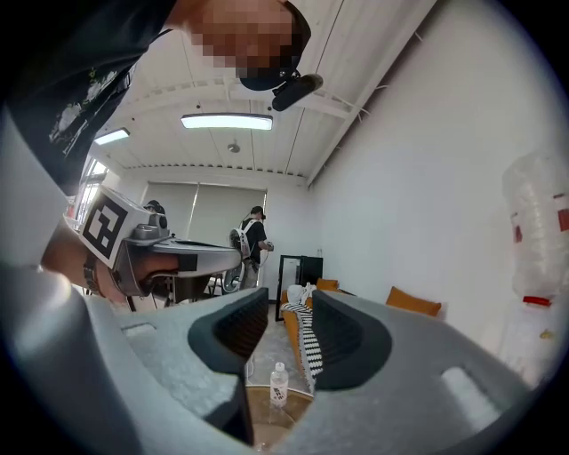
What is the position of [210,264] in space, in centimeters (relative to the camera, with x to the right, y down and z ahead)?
(-8.8, 4.4, 13.5)

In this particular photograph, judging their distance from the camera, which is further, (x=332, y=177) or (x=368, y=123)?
(x=332, y=177)

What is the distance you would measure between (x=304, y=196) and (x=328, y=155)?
1.287m

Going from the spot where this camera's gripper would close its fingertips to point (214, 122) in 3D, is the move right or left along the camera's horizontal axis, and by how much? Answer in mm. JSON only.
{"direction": "left", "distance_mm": 940}

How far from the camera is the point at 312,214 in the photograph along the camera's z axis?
10.228 ft

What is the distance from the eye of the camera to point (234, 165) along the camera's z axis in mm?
2926

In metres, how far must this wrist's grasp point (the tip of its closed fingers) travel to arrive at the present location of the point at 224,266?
0.078

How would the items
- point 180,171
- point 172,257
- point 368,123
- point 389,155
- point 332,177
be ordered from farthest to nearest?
1. point 180,171
2. point 332,177
3. point 368,123
4. point 389,155
5. point 172,257

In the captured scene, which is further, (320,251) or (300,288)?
(320,251)

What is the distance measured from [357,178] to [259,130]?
172.7cm

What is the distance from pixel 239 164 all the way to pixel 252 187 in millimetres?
614

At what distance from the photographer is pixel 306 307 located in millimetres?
1569

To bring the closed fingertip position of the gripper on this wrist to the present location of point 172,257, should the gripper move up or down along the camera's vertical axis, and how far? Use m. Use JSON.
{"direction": "up", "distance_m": 0.020}

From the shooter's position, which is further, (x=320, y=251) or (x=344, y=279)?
(x=320, y=251)

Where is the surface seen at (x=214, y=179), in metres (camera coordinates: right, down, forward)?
(-1.863, -1.147, 3.035)

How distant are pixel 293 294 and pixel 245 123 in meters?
2.435

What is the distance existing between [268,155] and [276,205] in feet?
3.802

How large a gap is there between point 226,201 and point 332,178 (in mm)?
2499

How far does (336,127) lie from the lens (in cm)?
170.1

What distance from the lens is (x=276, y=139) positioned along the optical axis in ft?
6.931

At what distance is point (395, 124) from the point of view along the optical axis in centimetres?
87.6

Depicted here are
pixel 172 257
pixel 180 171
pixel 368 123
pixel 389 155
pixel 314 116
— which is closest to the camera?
pixel 172 257

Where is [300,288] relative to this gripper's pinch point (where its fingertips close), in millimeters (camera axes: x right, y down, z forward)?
(198, 917, 1828)

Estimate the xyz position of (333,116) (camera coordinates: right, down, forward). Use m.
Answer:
(0.660, -1.583, 1.581)

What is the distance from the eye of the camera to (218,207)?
3066mm

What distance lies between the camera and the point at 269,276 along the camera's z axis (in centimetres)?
277.2

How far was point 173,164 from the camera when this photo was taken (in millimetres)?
2696
